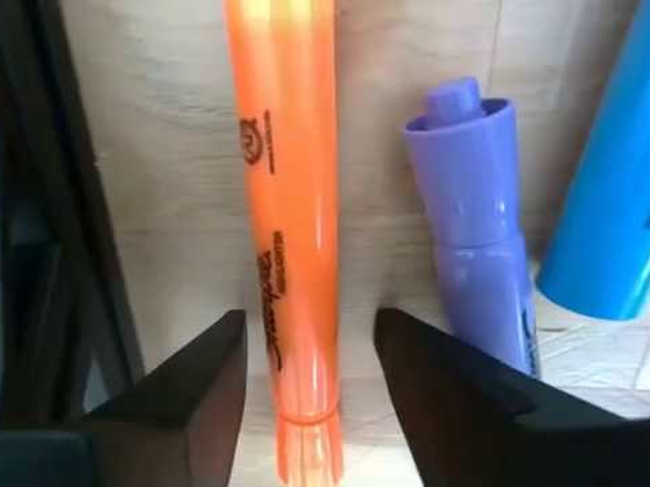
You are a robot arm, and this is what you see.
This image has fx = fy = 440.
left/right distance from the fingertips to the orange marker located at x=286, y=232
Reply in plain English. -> Estimate: 0.7 cm to the left.
